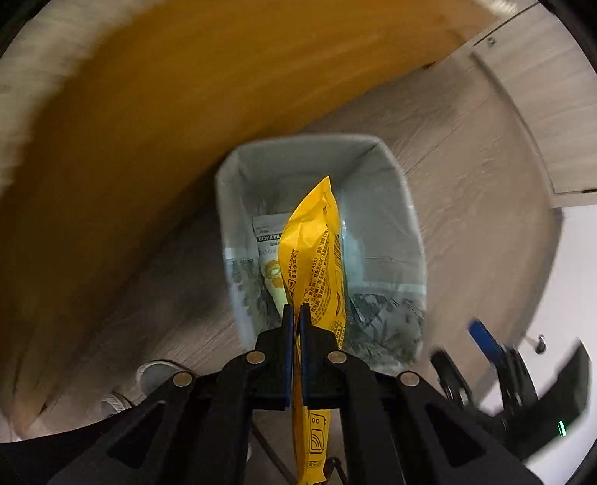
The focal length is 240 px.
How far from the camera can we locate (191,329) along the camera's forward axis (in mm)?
366

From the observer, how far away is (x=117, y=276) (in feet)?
0.907

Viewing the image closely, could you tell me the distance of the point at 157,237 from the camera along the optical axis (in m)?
0.306

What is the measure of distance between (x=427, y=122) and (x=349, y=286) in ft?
1.471

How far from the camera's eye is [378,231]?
0.306 m

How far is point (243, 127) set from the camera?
0.207 metres

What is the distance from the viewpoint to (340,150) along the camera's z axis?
25.7cm

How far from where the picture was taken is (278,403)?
63 millimetres

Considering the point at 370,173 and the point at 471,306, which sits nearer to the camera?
the point at 370,173

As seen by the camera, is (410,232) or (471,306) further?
(471,306)

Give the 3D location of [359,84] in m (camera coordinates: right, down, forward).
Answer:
(0.101, -0.262, 0.320)

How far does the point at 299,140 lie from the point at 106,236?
0.204 meters

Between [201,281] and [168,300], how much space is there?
70 millimetres

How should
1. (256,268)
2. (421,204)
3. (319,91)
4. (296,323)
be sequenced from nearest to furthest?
(296,323)
(319,91)
(256,268)
(421,204)

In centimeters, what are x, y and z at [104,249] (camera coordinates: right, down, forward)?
(-18.6, 0.3, 17.2)

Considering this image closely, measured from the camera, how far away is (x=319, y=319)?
130 millimetres

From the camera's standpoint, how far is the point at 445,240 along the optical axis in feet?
1.557

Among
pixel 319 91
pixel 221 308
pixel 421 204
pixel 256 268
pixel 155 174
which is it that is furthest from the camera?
pixel 421 204

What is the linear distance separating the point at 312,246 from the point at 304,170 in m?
0.192

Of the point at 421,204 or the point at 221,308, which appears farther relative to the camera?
the point at 421,204

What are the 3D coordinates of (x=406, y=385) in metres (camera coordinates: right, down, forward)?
(0.035, 0.045, 0.061)

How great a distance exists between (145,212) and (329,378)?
0.727 feet
